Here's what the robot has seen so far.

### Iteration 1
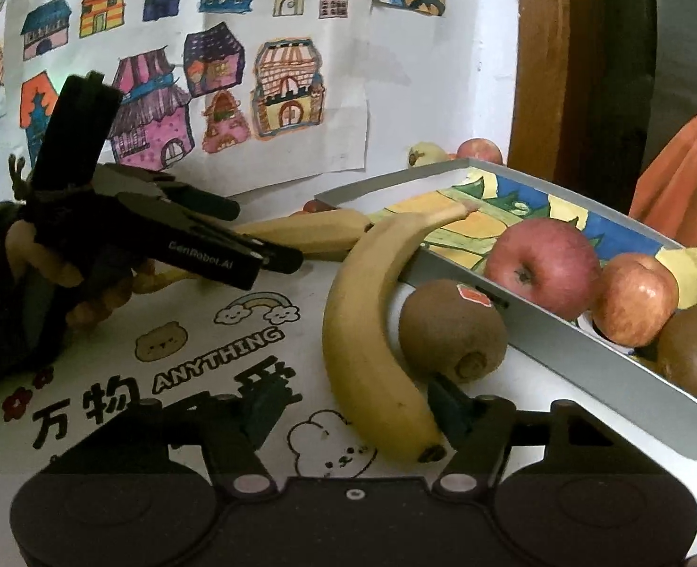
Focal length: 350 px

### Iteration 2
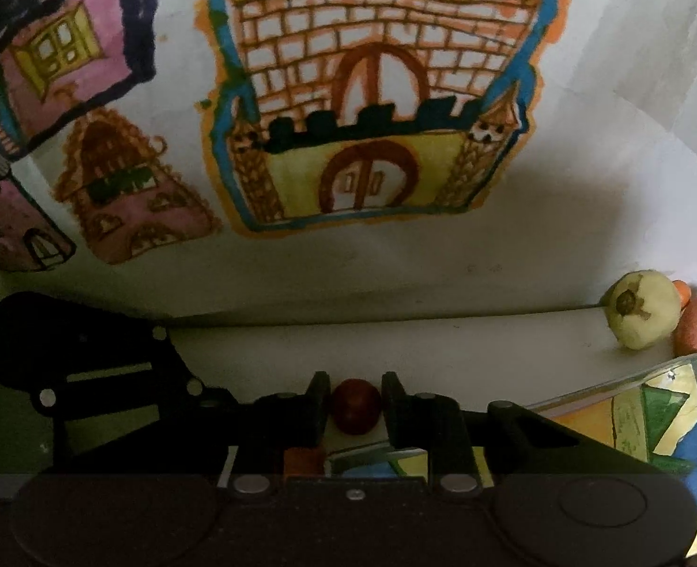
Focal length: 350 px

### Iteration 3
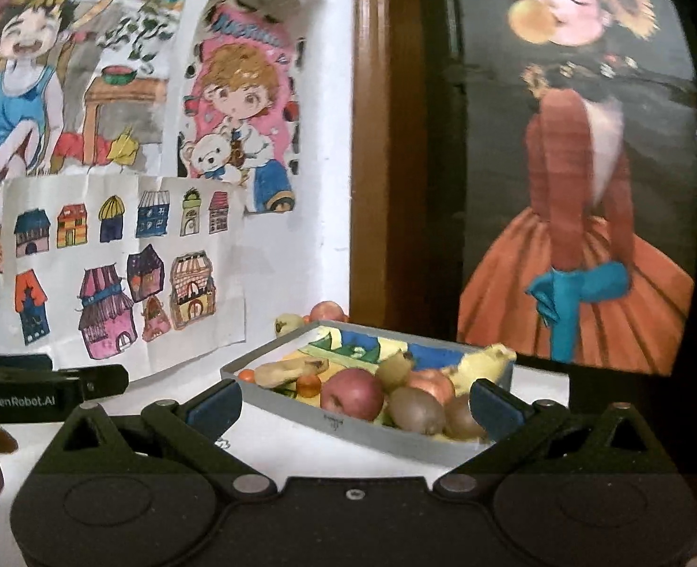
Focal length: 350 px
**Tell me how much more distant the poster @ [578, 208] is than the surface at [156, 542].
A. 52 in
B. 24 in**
B.

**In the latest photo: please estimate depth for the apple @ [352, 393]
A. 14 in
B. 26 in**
A.

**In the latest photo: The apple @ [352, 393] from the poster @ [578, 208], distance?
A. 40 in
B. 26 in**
B.

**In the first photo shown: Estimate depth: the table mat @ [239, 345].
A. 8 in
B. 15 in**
A.

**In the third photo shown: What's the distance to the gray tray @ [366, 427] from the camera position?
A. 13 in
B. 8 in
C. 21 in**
A.

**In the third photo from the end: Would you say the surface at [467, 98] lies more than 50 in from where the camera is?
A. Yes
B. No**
B.

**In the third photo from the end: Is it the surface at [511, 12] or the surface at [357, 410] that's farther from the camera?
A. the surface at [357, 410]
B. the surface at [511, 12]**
B.

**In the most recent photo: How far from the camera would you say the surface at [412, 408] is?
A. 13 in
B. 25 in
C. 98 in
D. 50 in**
A.

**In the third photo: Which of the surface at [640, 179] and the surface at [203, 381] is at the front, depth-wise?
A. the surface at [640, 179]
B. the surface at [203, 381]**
B.

